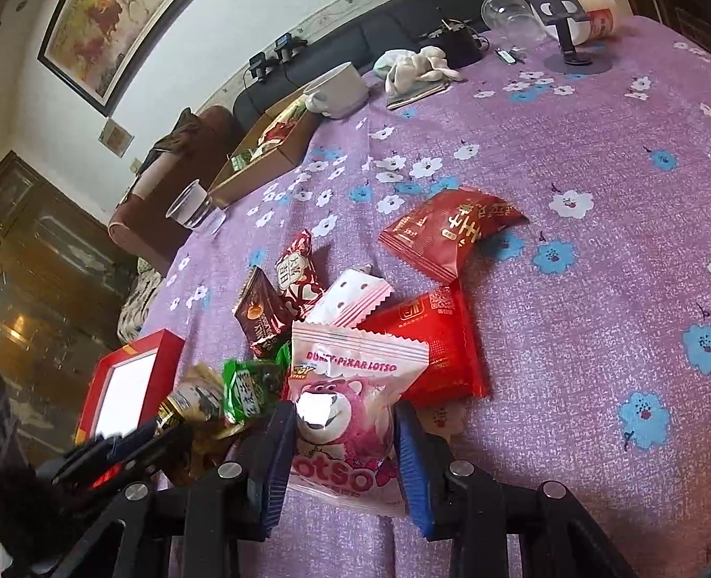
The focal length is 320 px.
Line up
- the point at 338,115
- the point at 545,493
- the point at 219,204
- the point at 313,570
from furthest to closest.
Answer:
1. the point at 219,204
2. the point at 338,115
3. the point at 313,570
4. the point at 545,493

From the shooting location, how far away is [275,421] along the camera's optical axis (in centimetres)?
9.5

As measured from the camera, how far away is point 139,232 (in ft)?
3.696

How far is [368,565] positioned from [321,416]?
0.248 ft

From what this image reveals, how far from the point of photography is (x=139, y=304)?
1.983 meters

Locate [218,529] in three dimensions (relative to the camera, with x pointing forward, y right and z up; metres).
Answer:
(0.048, -0.028, -0.049)

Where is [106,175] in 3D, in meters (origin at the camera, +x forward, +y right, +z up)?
(2.105, -2.195, 1.103)

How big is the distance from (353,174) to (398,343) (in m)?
0.217

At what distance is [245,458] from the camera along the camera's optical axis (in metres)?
0.076

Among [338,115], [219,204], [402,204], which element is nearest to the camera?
[402,204]

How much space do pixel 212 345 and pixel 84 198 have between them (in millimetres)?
3470

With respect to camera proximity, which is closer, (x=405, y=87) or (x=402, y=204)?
(x=402, y=204)

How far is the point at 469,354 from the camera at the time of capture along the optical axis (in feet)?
0.414

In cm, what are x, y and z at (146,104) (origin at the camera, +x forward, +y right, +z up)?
(155.1, -136.3, 129.9)

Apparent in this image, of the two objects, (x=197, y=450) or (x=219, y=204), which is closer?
(x=197, y=450)

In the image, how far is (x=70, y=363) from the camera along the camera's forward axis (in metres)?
2.009

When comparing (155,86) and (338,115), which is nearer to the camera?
(338,115)

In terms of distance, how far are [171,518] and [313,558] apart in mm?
95

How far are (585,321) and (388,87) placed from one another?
0.343 metres

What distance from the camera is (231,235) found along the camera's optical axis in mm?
382

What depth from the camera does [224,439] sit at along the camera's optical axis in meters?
0.171

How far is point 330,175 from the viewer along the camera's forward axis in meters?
0.315

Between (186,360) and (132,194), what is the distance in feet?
4.154
